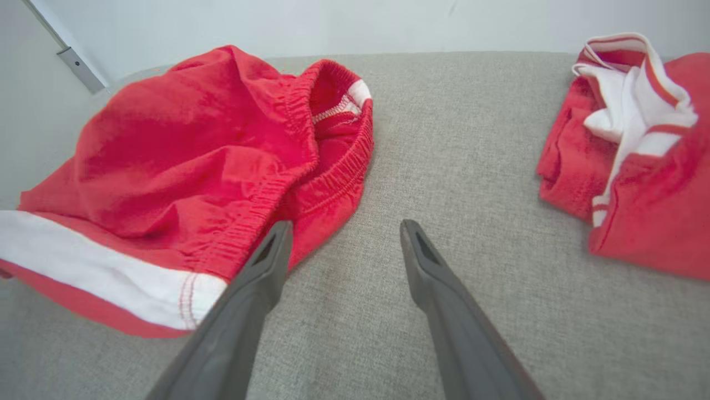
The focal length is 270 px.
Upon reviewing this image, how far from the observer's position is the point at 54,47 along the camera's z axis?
2.320ft

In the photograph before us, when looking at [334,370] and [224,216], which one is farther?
[224,216]

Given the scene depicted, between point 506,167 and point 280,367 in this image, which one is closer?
point 280,367

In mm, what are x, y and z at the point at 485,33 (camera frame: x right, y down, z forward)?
(204, -255, 415)

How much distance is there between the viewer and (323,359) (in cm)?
12.0

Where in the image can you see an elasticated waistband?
[324, 166]

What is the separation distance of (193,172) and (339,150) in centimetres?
8.7

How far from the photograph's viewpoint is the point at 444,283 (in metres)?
0.077

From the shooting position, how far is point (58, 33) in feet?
2.335

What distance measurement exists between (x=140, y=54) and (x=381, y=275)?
2.994 feet

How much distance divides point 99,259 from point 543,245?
21.4 cm

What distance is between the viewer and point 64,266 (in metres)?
0.132

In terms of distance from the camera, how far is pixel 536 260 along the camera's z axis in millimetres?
125

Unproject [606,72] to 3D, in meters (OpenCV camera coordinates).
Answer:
(0.164, -0.081, 0.169)

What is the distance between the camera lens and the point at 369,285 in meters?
0.134

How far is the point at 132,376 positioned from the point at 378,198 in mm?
162

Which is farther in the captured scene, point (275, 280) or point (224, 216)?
point (224, 216)

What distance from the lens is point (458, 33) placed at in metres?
0.428
